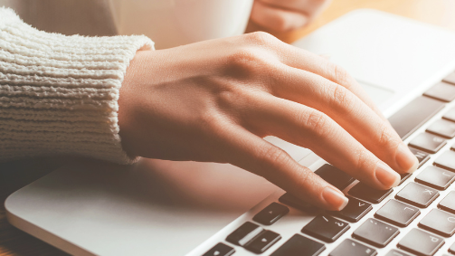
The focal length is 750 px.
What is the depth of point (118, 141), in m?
0.424
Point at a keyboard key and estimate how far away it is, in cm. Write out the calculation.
Pixel: (414, 115)
Opposite edges: (393, 128), (439, 100)
Apparent size = sqrt((439 - 393)**2 + (128 - 100)**2) = 54 px
True size ~ 3.6 cm
Depth = focal length * true size / apparent size = 750 * 3.6 / 54 = 50.0 cm
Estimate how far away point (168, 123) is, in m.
0.429
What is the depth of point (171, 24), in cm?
51.3
